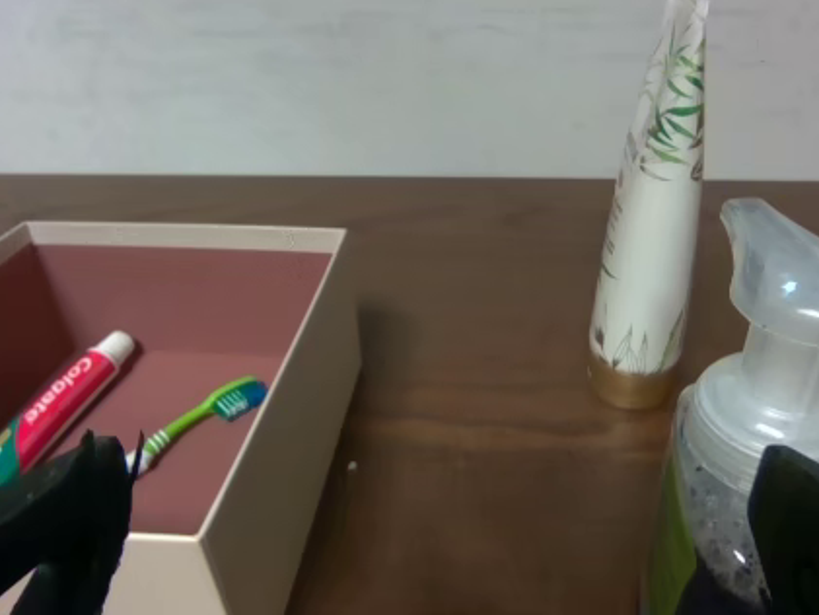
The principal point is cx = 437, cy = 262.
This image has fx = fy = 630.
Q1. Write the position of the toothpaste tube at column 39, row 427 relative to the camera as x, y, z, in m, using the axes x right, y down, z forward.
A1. (-0.201, 0.083, 0.316)

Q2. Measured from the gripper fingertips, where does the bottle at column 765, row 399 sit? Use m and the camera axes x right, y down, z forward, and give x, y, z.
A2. (0.084, 0.000, 0.066)

